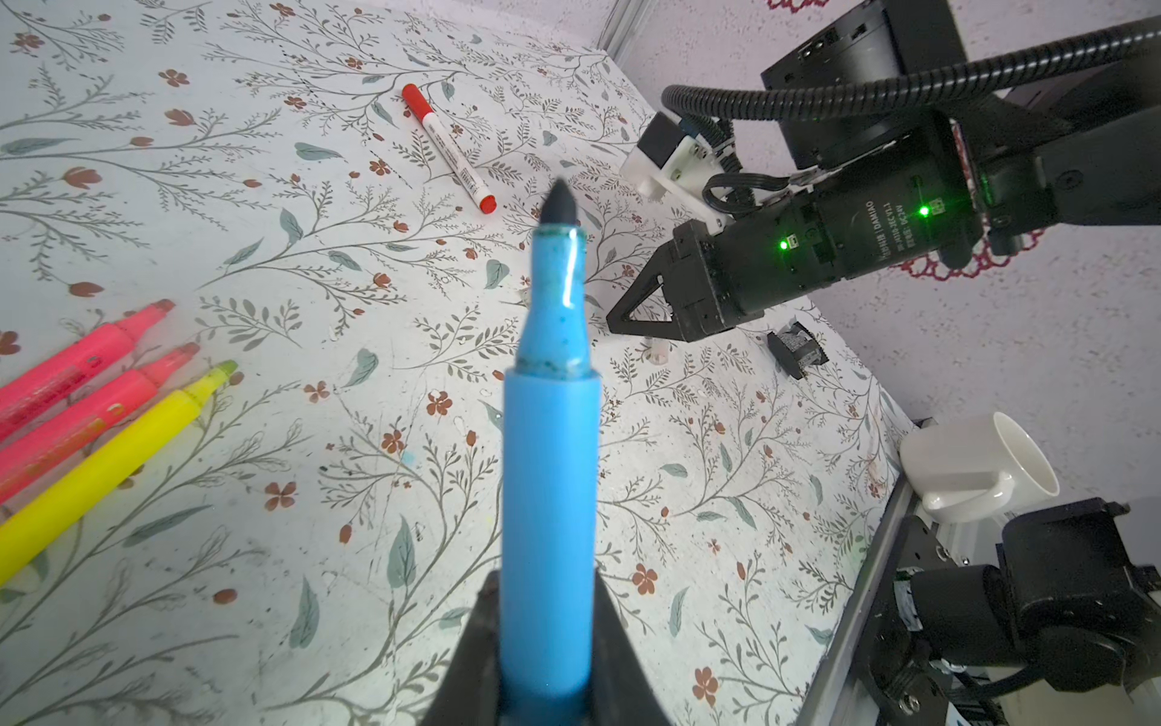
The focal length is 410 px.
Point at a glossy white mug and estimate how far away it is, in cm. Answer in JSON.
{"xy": [977, 467], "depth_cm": 39.2}
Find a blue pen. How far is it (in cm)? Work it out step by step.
Location: (550, 384)
Opposite edges: (504, 452), (597, 454)
Apparent size = sqrt((597 - 504)**2 + (454 - 452)**2) = 93 px
True size ~ 1.4 cm
Depth = focal length * true size / apparent size = 410 * 1.4 / 93 = 6.2 cm
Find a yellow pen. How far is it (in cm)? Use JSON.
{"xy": [82, 487], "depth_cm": 16.4}
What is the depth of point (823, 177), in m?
0.236
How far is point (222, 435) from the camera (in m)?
0.202
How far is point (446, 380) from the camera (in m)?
0.269
